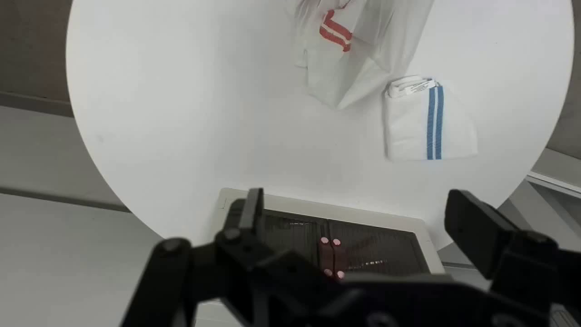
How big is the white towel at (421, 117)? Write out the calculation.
Real size ≈ 15.0 cm
Endpoints: (385, 118), (469, 117)
Size in the image = sqrt((469 - 385)^2 + (118 - 117)^2) = 84 px
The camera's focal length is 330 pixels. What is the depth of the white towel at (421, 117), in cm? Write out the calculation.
Distance from the camera = focal length * real size / size in the image = 330 * 15.0 / 84 = 58.9 cm
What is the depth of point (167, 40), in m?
0.57
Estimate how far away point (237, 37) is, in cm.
55.9
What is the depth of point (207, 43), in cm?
56.7
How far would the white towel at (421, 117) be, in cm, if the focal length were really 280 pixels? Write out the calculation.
Distance from the camera = focal length * real size / size in the image = 280 * 15.0 / 84 = 50.0 cm
